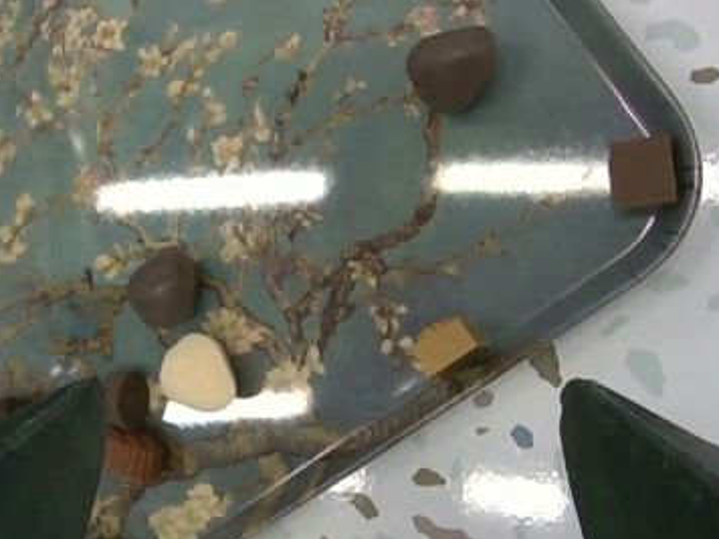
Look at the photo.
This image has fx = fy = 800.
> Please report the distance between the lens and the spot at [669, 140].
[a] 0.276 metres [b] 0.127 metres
[a] 0.276 metres
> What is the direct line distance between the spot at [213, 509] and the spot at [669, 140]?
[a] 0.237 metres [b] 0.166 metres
[a] 0.237 metres
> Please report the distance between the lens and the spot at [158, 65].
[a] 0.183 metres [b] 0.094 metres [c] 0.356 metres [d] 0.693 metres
[c] 0.356 metres
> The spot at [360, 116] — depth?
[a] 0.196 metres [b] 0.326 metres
[b] 0.326 metres
